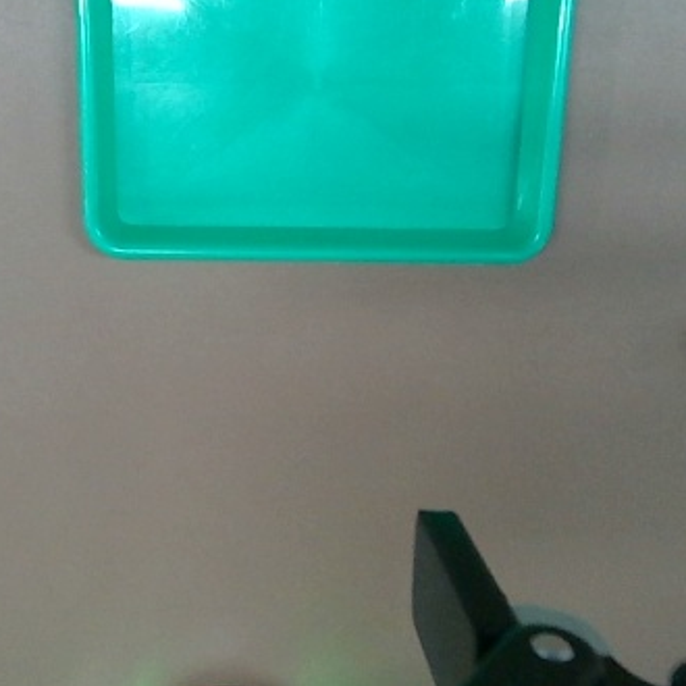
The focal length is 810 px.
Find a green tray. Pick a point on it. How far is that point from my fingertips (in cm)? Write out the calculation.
Where the fingertips would meet: pixel (178, 556), depth ≈ 16.4 cm
Green tray: pixel (321, 71), depth ≈ 58.0 cm
Ahead = object depth - fingertip depth = 58.0 - 16.4 = 41.6 cm
Right of the fingertips ≈ 7.7 cm
Down from the fingertips ≈ -19.2 cm
Straight-line distance = √(ahead² + right² + down²) = √(41.6² + 7.7² + (-19.2)²) = 46.5 cm
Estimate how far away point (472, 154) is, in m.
0.591
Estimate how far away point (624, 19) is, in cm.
56.6
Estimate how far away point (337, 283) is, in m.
0.620
